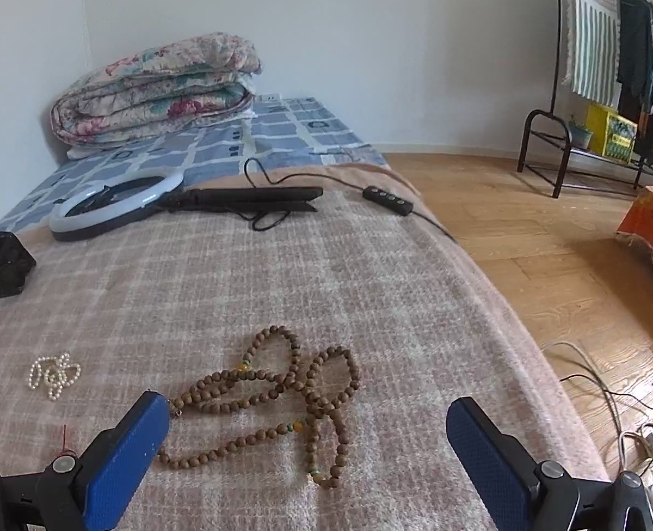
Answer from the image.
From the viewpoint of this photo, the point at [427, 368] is 221 mm away.
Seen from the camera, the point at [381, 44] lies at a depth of 1327 mm.
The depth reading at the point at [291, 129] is 886 mm.
